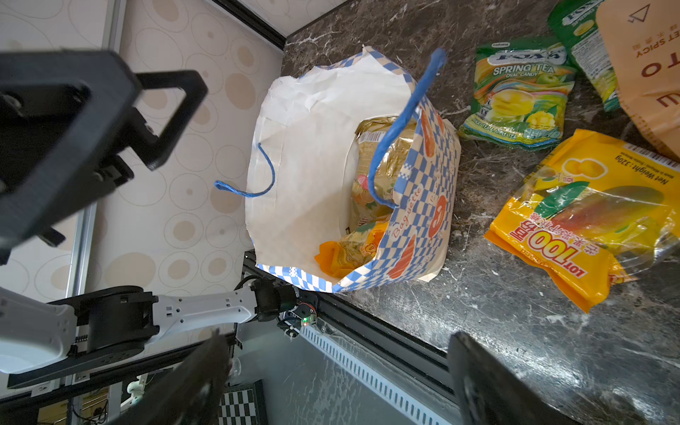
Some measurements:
Question: Out of point (x=222, y=255) and the orange packet at (x=346, y=250), which one is the farther away?
1) the orange packet at (x=346, y=250) 2) point (x=222, y=255)
Answer: 2

Question: How far is point (x=71, y=328) from where the picture was taken?
1) 126cm 2) 32cm 3) 80cm 4) 51cm
Answer: 2

Question: depth of point (x=446, y=190)
1) 18cm 2) 12cm 3) 7cm 4) 29cm
Answer: 4

Question: Give me the direct distance from the orange packet at (x=346, y=250) to point (x=71, y=328).
1) 101cm 2) 62cm 3) 24cm 4) 38cm
Answer: 4

Question: Which is closer to where the photo was taken from, point (x=466, y=200) or point (x=449, y=218)?
1) point (x=449, y=218) 2) point (x=466, y=200)
Answer: 1

